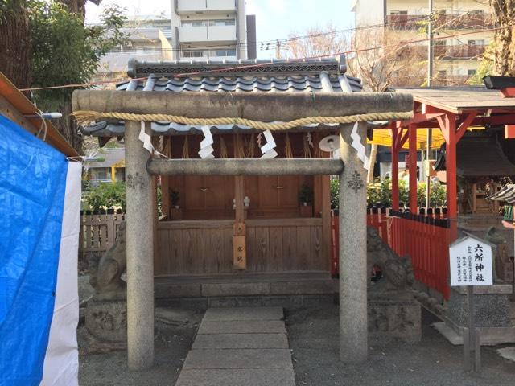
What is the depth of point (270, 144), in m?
4.84
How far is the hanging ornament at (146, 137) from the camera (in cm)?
477.3
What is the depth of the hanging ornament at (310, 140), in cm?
764.8
